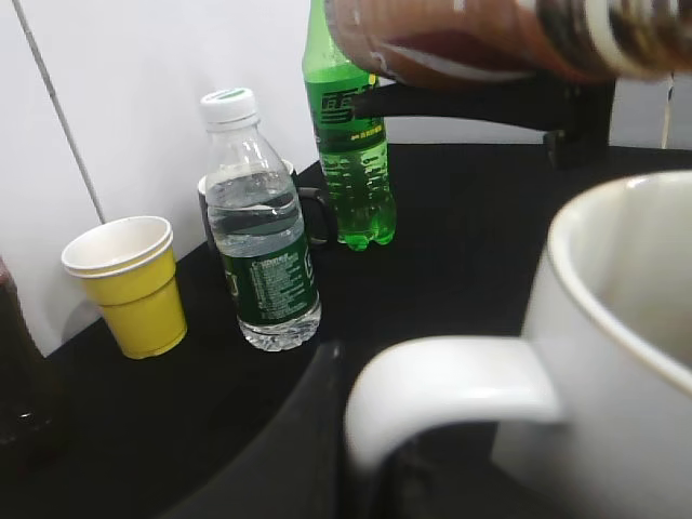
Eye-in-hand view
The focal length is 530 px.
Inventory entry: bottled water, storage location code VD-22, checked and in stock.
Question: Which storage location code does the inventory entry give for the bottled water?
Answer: The storage location code given for the bottled water is VD-22.

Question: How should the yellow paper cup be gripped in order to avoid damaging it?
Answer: It should be gripped gently around its sides, as paper can be crushed easily.

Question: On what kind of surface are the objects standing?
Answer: A black, flat surface

Question: From the camera's viewpoint, is the green bottle at (353,141) closer in than the yellow paper cup at (124,282)?
Answer: No

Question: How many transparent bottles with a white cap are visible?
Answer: There is one transparent bottle with a white cap.

